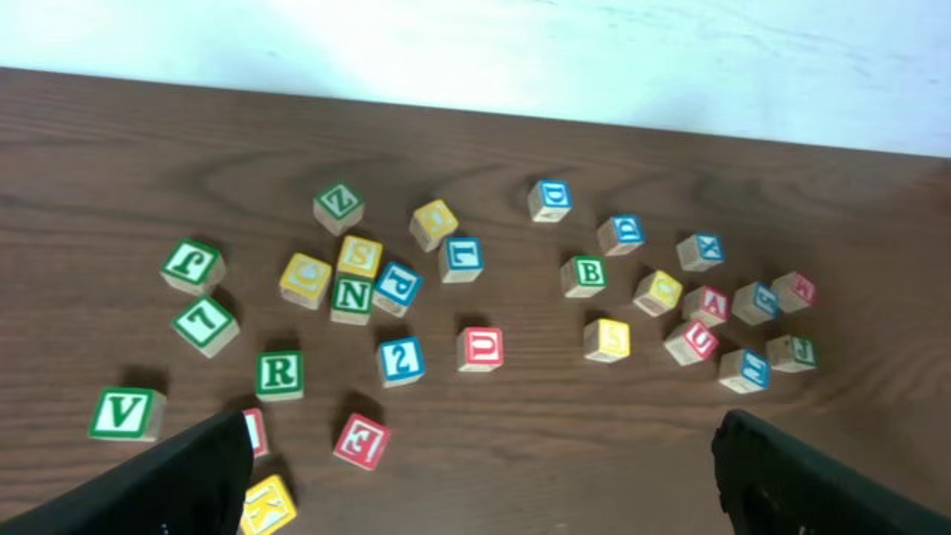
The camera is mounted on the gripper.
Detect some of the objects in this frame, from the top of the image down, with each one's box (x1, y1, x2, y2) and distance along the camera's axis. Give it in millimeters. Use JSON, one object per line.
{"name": "green letter block", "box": [314, 183, 364, 236], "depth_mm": 397}
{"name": "yellow letter block", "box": [410, 199, 458, 251], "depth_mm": 418}
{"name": "yellow letter block", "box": [337, 235, 383, 279], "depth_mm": 385}
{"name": "green letter block", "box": [160, 239, 226, 296], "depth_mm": 345}
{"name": "yellow letter block", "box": [279, 253, 331, 309], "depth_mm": 365}
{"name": "green letter block", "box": [560, 256, 608, 297], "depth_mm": 443}
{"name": "yellow letter block", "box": [633, 270, 682, 317], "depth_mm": 461}
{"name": "green letter block", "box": [331, 275, 373, 325], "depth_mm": 371}
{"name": "yellow letter block", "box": [584, 320, 630, 363], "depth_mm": 423}
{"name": "green letter block", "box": [765, 334, 817, 373], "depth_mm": 483}
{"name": "green letter block", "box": [256, 351, 305, 401], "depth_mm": 336}
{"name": "green letter block", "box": [88, 388, 166, 441], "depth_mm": 299}

